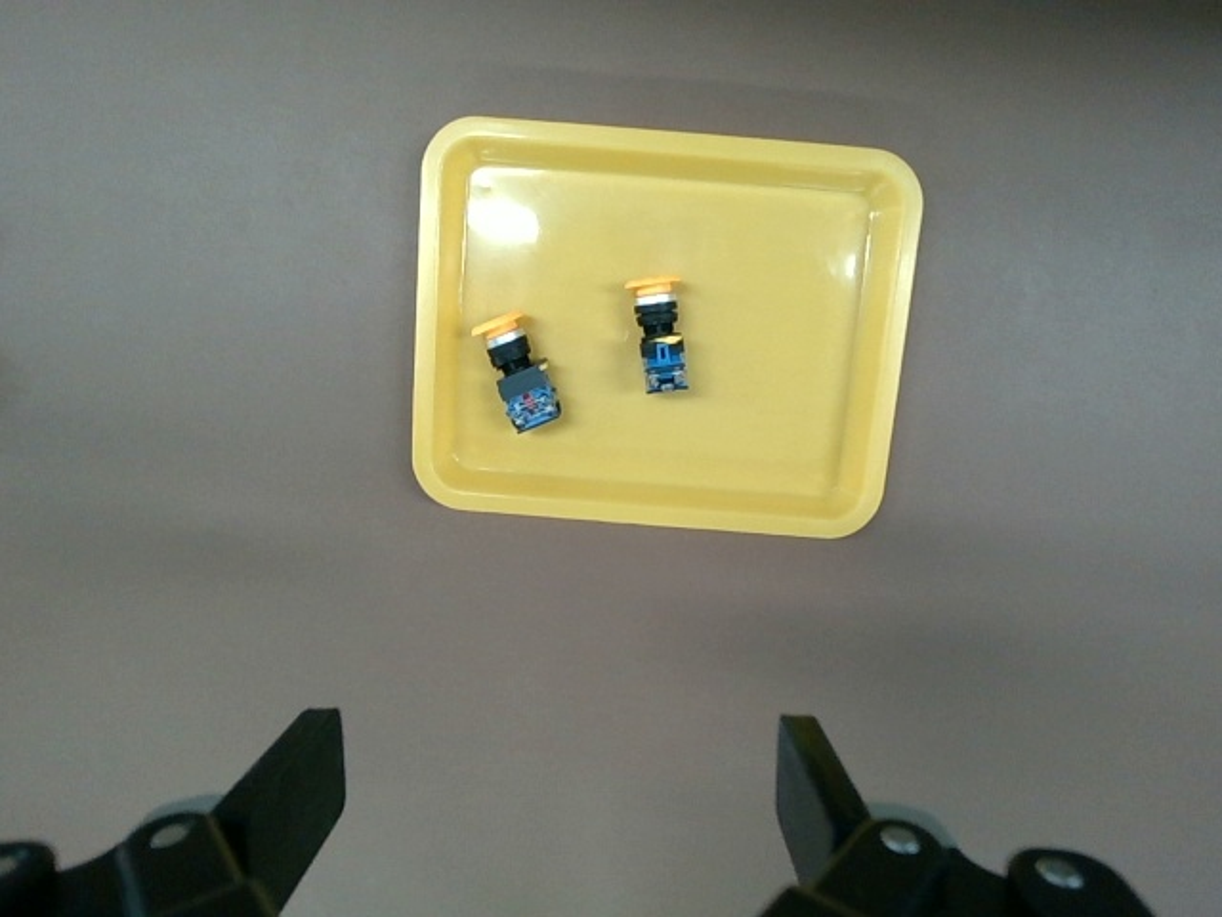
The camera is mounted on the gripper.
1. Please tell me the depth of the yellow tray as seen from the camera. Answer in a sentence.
The distance between the camera and the yellow tray comes out to 51.7 cm.
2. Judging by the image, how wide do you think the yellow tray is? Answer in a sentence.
The estimated width of the yellow tray is 33.3 cm.
